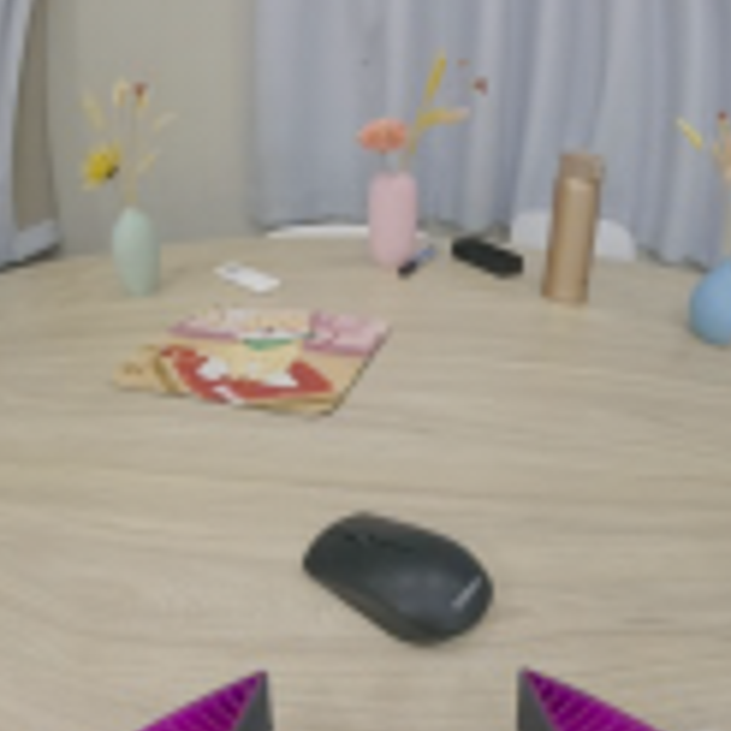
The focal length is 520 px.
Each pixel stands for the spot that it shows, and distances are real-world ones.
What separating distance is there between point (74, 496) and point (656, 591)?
0.42m

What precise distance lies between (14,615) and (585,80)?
1.49m

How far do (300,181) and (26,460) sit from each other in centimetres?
109.7

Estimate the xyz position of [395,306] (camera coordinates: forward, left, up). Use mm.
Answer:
(654, -36, 76)

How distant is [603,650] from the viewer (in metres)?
0.23

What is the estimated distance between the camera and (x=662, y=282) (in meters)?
0.85

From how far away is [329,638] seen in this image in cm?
24.4

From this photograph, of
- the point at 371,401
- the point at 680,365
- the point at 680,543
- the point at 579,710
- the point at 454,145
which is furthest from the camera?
the point at 454,145

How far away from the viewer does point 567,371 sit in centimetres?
51.1

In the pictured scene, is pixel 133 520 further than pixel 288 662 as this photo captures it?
Yes

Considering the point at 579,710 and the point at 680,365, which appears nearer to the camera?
the point at 579,710

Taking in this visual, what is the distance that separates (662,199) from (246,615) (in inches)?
56.50

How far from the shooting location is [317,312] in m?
0.63

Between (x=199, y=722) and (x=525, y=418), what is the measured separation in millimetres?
376

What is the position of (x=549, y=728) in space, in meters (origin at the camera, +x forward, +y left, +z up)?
(0.094, -0.043, -0.082)

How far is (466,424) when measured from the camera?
0.42 metres

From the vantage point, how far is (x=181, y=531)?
31.4 centimetres

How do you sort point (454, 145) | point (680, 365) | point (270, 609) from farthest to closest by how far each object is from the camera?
1. point (454, 145)
2. point (680, 365)
3. point (270, 609)

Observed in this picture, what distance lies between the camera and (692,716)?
0.18m

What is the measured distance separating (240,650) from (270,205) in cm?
125.1

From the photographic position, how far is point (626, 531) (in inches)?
12.18

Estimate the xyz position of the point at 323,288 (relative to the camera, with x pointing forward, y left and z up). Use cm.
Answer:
(71.6, 5.7, 10.9)

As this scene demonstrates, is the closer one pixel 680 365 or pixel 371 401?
pixel 371 401
